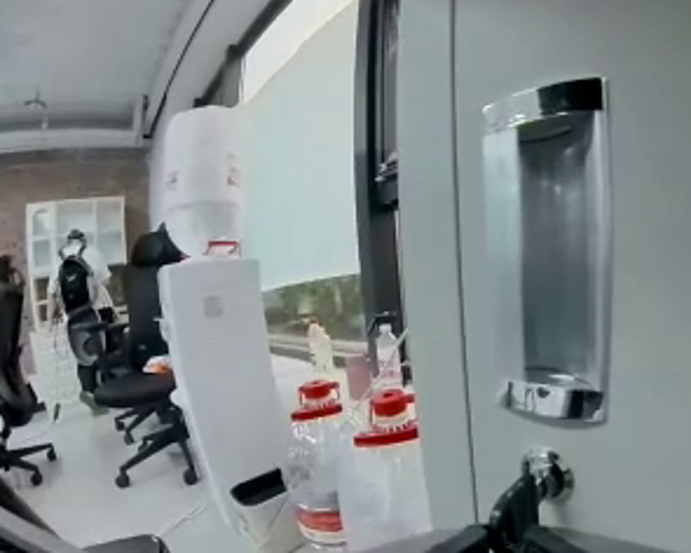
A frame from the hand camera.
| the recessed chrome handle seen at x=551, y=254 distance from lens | 97 millimetres. |
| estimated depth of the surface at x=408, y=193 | 150 millimetres. |
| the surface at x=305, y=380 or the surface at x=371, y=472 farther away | The surface at x=305, y=380. |
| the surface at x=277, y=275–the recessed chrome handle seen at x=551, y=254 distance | 2139 millimetres. |
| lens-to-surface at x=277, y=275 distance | 2188 millimetres. |
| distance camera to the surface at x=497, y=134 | 112 millimetres. |
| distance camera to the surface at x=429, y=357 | 144 millimetres. |
